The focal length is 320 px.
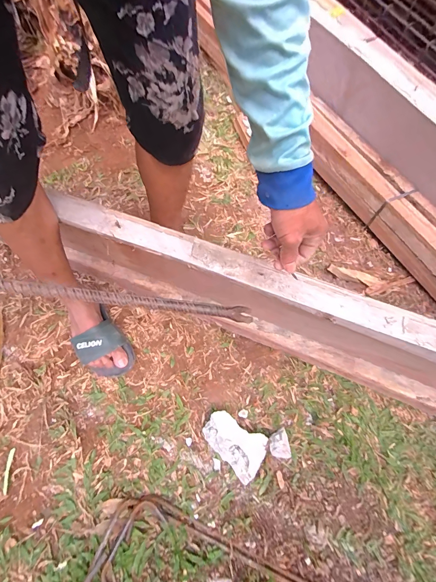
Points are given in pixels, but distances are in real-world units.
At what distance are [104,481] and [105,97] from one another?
113.6 cm

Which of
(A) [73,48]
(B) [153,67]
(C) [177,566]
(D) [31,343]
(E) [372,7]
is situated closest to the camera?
(B) [153,67]

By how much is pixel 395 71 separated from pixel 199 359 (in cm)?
96.9

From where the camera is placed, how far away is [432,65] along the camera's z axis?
62.52 inches

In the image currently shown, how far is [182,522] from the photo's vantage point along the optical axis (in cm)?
63.2

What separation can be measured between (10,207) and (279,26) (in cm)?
43.8

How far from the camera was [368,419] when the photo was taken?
2.536ft

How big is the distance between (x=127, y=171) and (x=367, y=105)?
0.790 meters

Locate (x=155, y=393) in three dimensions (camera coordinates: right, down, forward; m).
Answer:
(-0.150, 0.245, 0.755)

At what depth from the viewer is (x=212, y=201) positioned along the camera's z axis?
1014 millimetres

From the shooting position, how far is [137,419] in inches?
28.82

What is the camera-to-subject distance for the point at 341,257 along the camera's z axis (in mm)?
1001

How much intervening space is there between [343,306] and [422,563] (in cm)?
58.2

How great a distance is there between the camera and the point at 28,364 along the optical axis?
30.63 inches

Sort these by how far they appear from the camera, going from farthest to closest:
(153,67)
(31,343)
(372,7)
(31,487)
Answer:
(372,7) > (31,343) > (31,487) > (153,67)

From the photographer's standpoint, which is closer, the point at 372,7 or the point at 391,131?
the point at 391,131

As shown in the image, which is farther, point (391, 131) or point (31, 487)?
point (391, 131)

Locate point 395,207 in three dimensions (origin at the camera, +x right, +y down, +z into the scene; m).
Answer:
(0.523, -0.246, 0.931)

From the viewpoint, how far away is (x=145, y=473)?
684 millimetres

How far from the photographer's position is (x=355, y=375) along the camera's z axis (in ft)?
2.294

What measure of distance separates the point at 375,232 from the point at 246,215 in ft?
1.383

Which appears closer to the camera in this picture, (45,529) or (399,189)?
(45,529)

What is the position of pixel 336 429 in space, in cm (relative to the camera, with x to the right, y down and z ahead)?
(28.3, 33.0, 75.5)
